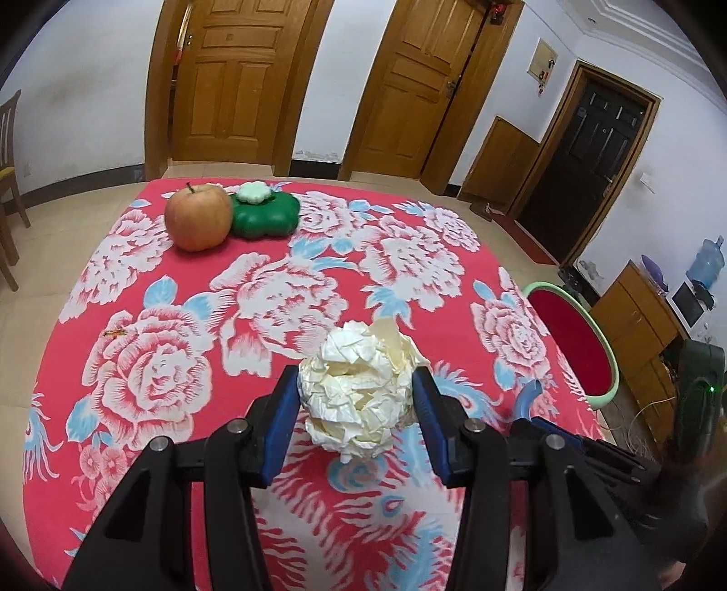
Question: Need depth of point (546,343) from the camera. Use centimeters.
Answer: Its depth is about 29.7 centimeters.

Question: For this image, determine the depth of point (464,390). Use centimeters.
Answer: It's 21.6 centimeters away.

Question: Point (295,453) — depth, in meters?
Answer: 0.148 meters.

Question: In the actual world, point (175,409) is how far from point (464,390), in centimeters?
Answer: Roughly 21.9 centimeters in a straight line.

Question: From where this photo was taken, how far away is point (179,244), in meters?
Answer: 0.220 meters or so.

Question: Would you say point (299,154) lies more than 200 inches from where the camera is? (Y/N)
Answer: N

